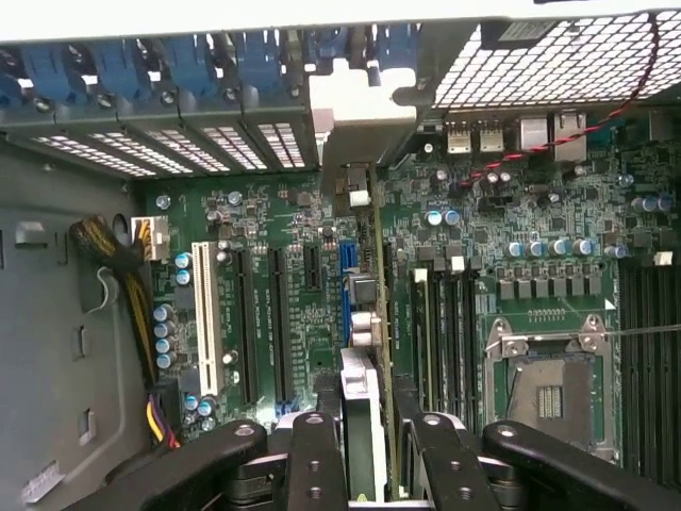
I need to know if the spot at column 243, row 466 is closer than 0.2 m to the camera.
Yes
I need to know if the spot at column 621, row 283 is closer than 0.41 m to the camera.
Yes
I need to know if the spot at column 511, row 174 is closer than 0.46 m to the camera.
Yes
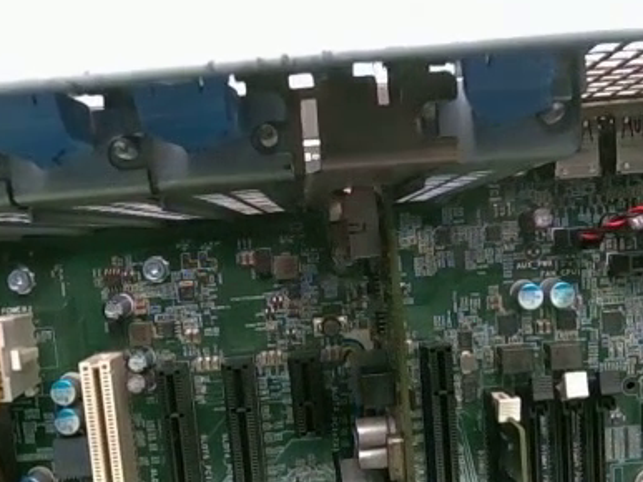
I need to know if the spot at column 127, row 117 is closer than 0.23 m to the camera.
Yes
I need to know if the spot at column 559, row 479 is closer than 0.25 m to the camera.
Yes
I need to know if the spot at column 495, row 321 is closer than 0.15 m to the camera.
No
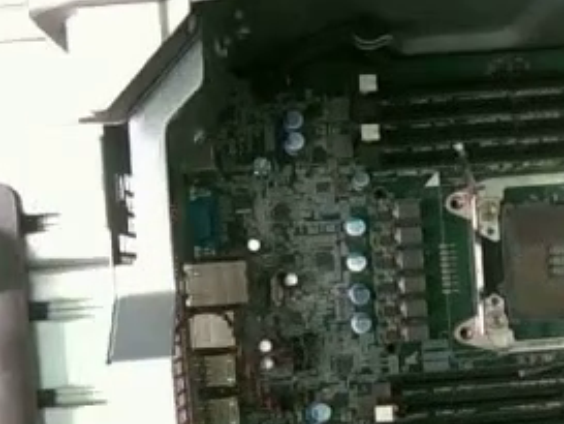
I need to know if the spot at column 244, row 255 is closer than 0.86 m to the camera.
Yes
I need to know if the spot at column 191, row 185 is closer than 0.2 m to the camera.
No
I need to know if the spot at column 348, row 236 is closer than 0.5 m to the camera.
Yes
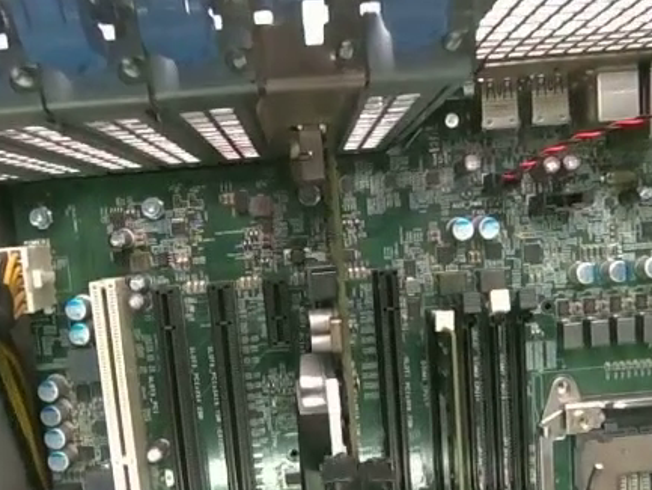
I need to know if the spot at column 280, row 115 is closer than 0.3 m to the camera.
Yes
I need to know if the spot at column 164, row 269 is closer than 0.5 m to the camera.
Yes
I need to know if the spot at column 139, row 21 is closer than 0.2 m to the camera.
Yes
